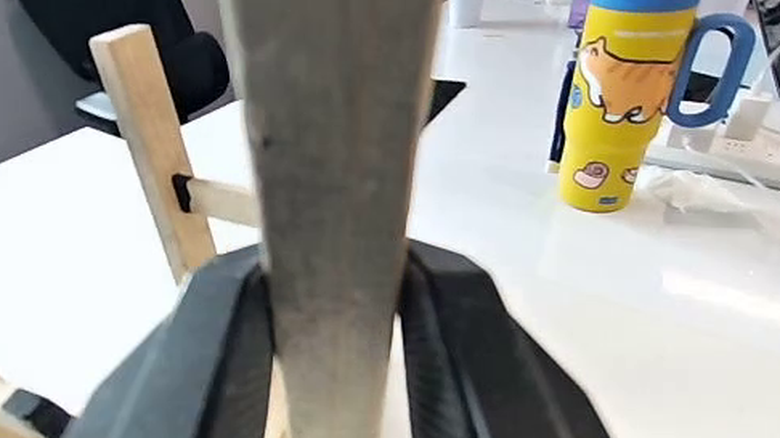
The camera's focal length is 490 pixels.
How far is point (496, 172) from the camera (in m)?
0.603
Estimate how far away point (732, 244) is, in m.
0.451
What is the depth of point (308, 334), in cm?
9.1
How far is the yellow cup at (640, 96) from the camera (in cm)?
43.0
